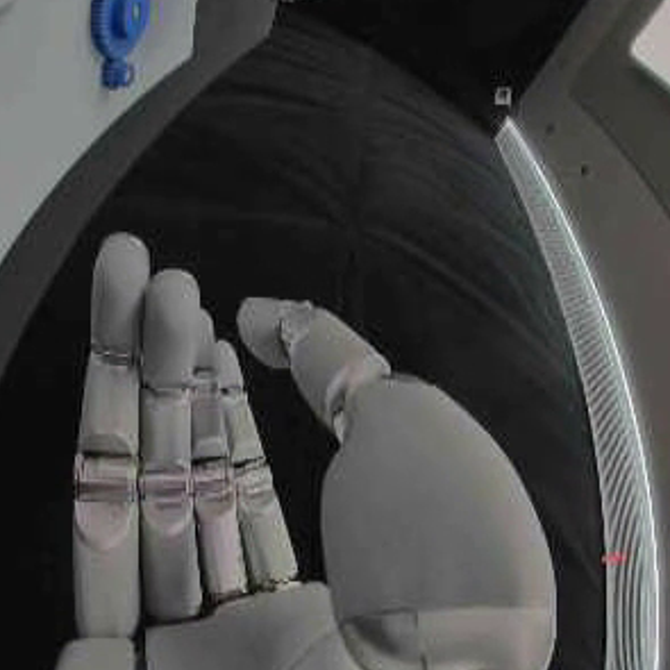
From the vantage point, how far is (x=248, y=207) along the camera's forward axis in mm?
902

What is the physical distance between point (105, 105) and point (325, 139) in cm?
122.3

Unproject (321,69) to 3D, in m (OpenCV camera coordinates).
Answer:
(-0.049, -1.338, 1.693)

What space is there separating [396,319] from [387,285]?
0.345 ft

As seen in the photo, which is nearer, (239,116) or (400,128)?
(239,116)

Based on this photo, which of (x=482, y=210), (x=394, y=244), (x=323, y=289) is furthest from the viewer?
(x=482, y=210)

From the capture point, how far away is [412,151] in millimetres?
1604

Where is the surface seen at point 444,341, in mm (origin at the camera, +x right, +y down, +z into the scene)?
(364, 10, 996)

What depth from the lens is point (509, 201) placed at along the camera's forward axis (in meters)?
2.087

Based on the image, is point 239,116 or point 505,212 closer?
point 239,116

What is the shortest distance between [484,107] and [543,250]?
1.699m

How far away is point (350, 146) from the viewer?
132.6 cm

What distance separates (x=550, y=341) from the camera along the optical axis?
1.409m

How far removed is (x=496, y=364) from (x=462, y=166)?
50.47 inches

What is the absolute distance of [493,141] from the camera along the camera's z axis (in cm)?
283.2

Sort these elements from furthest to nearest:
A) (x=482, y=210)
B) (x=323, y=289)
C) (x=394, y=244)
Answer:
1. (x=482, y=210)
2. (x=394, y=244)
3. (x=323, y=289)

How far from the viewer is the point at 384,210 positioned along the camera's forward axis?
3.902 ft

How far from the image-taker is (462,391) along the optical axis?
93.2 cm

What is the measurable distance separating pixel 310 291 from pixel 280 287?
8.3cm

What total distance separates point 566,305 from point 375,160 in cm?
140.3

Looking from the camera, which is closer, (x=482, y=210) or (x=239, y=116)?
(x=239, y=116)

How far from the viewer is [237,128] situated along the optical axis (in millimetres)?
1076

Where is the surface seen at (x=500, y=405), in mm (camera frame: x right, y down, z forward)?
(595, 178, 995)
